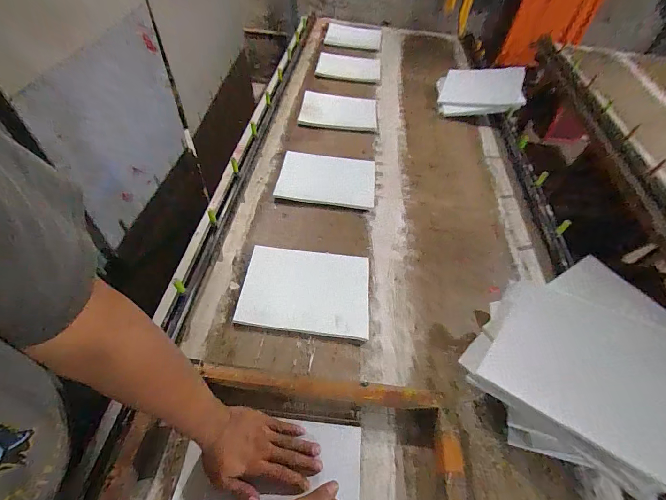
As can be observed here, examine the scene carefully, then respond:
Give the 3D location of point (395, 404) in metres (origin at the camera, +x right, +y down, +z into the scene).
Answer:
(0.107, 0.262, 0.547)

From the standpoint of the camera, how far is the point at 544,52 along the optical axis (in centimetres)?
169.2

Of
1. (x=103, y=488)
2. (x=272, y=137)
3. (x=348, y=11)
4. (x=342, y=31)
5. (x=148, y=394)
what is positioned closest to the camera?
(x=148, y=394)

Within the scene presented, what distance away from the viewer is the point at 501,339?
551mm

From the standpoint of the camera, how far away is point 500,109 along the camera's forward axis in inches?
42.41

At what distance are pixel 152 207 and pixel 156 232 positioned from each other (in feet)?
0.287

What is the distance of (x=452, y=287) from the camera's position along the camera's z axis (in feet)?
2.361

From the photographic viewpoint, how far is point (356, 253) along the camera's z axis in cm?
74.2

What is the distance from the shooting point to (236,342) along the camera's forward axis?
24.66 inches

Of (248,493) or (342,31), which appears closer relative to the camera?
(248,493)

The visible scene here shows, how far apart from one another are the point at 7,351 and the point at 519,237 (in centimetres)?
93.5

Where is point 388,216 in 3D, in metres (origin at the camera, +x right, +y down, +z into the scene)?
(0.146, -0.087, 0.839)

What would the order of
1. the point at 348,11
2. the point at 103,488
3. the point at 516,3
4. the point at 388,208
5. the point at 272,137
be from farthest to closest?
the point at 348,11 > the point at 516,3 > the point at 272,137 > the point at 388,208 > the point at 103,488

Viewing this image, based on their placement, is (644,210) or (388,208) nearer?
(388,208)

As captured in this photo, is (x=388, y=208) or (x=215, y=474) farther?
(x=388, y=208)

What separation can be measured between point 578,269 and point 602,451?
27.7cm

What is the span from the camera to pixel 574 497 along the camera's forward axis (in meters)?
0.498

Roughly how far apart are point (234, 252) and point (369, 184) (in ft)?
1.334

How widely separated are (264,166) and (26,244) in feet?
2.362

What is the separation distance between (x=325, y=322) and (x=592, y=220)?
124.9cm

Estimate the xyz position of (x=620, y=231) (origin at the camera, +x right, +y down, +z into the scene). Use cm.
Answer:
(111.0, -7.0, 124.0)

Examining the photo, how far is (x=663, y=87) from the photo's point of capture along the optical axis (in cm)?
133.3

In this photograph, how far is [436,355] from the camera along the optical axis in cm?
63.3
